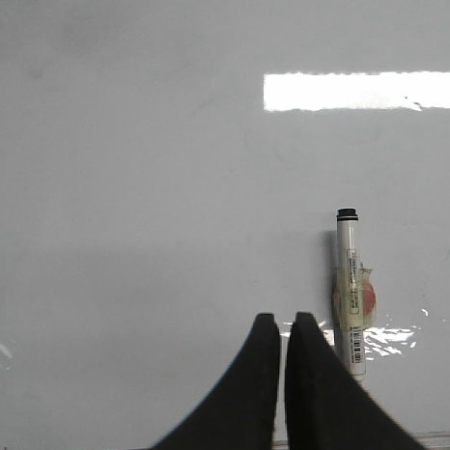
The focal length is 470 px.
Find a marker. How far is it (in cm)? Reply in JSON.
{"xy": [348, 270], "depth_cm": 32.9}
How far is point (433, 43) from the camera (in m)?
0.390
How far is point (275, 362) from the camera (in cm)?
9.1
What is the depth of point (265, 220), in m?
0.354
